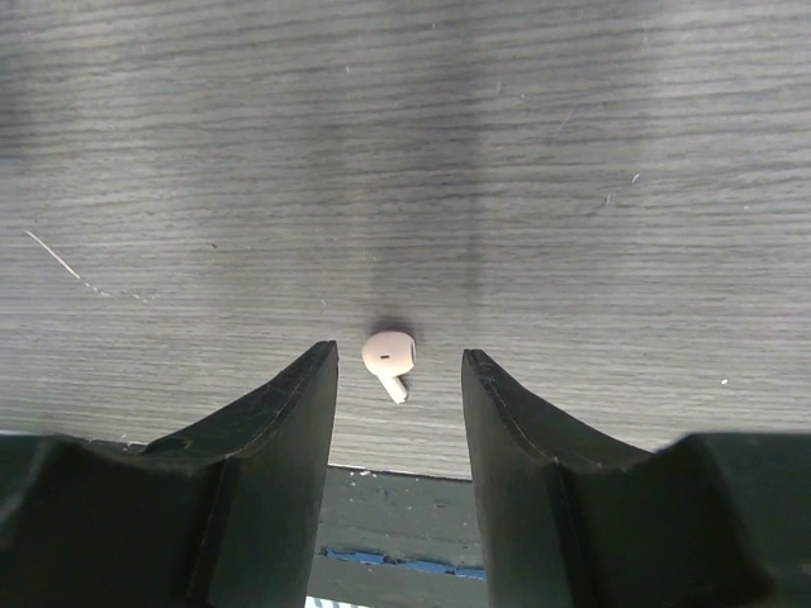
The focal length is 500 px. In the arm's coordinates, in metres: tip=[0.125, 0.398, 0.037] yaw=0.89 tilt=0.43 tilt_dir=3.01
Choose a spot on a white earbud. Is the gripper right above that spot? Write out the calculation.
White earbud: pixel (387, 354)
Where the gripper would land: (415, 324)
Gap right in the image ~ -0.007 m
Gap up in the image ~ -0.007 m
Image right, in the arm's axes = (cos(yaw), sin(yaw)) = (cos(0.89), sin(0.89)) = (0.629, 0.777)
Image up, in the arm's axes = (-sin(yaw), cos(yaw)) = (-0.777, 0.629)
Move = gap right * image right + gap up * image up = -0.007 * (0.629, 0.777) + (-0.007) * (-0.777, 0.629) = (0.001, -0.010) m
New position = tip + move = (0.125, 0.398) + (0.001, -0.010) = (0.126, 0.388) m
Length of the move = sqrt(0.001**2 + (-0.010)**2) = 0.010 m
Lined up (within 0.02 m)? 0.010 < 0.02, so yes
